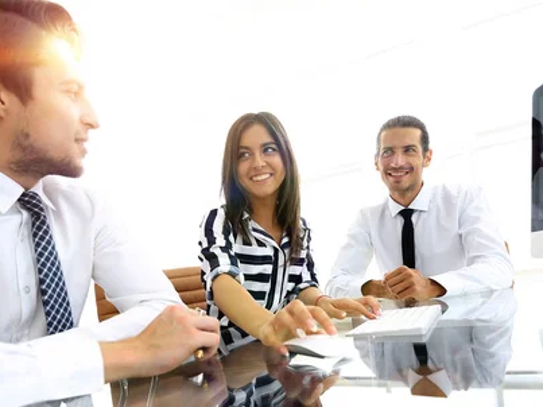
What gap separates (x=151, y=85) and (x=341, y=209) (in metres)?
2.63

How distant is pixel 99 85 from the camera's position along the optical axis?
16.6 ft

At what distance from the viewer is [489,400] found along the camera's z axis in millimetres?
659

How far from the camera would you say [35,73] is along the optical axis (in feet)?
3.42

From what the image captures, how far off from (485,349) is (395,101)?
480 cm

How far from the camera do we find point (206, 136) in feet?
20.8

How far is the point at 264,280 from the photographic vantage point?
1825 mm

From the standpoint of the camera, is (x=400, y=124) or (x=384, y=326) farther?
(x=400, y=124)

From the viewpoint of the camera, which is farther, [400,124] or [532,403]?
[400,124]

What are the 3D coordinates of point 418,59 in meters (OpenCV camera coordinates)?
(1.52, -1.50, 5.45)

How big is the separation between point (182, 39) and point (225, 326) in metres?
4.17

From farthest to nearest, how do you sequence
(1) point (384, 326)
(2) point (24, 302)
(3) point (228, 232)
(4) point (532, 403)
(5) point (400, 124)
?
(5) point (400, 124), (3) point (228, 232), (1) point (384, 326), (2) point (24, 302), (4) point (532, 403)

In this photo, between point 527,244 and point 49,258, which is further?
point 527,244

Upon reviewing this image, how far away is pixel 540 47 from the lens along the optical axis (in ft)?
16.9

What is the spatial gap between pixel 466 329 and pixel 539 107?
105 centimetres

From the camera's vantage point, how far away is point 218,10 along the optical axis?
195 inches

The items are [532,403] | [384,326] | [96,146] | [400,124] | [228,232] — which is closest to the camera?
[532,403]

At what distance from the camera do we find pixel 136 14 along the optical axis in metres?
4.65

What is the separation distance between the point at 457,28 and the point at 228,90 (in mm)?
2542

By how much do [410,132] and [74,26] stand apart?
1.96 metres

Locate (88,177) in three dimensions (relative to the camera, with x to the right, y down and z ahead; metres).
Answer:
(-1.83, -0.26, 4.90)

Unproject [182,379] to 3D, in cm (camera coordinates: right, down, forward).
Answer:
(-15, 30, 85)

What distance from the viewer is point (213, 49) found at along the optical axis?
5.44 metres
